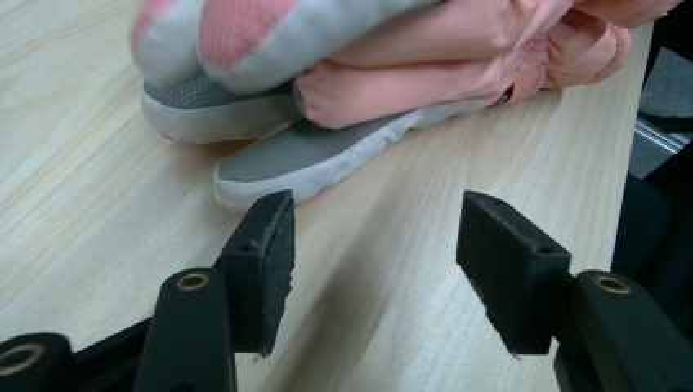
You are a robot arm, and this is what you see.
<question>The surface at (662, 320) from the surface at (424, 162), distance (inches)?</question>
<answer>4.5 in</answer>
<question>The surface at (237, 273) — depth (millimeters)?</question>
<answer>69 mm</answer>
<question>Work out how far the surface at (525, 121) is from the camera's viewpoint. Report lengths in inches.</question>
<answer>7.3 in</answer>
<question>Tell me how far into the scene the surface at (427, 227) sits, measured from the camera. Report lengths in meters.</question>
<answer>0.149 m</answer>
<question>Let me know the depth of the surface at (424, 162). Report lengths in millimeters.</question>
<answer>163 mm</answer>
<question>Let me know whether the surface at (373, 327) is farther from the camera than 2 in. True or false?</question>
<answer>True</answer>
